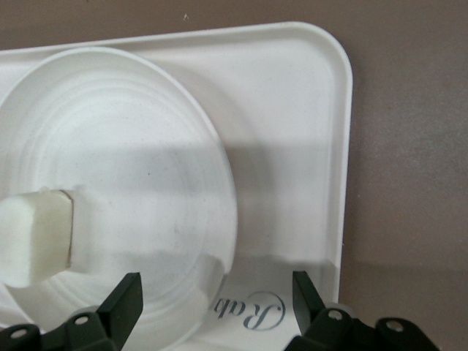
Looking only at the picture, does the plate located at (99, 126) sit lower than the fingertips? no
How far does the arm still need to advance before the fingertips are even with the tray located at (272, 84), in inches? 0.7
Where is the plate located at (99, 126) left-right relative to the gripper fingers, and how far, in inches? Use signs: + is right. -3.4
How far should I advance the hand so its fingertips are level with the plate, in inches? 2.1
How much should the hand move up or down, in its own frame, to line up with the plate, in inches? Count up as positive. 3.6
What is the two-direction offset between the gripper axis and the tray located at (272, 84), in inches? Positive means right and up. 1.3, 4.5
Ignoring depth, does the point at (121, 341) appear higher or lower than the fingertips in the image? lower
